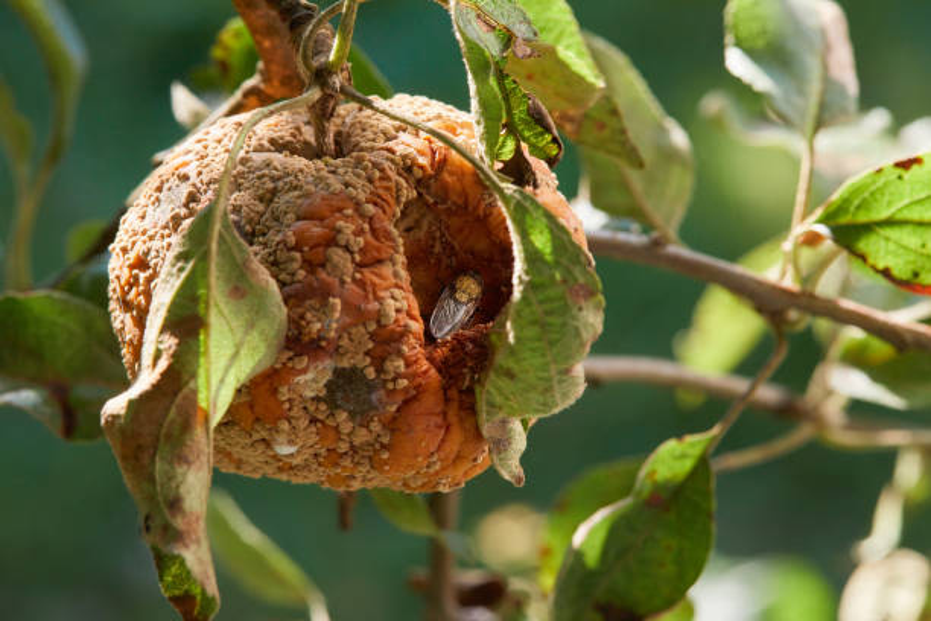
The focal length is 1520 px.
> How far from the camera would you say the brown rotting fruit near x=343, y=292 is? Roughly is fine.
21 cm
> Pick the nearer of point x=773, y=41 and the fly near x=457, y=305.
The fly near x=457, y=305
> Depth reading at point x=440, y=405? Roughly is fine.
22 cm
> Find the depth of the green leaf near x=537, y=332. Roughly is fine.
21 cm
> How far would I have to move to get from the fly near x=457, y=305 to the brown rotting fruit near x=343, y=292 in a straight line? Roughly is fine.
2 cm
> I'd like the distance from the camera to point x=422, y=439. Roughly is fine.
22 cm
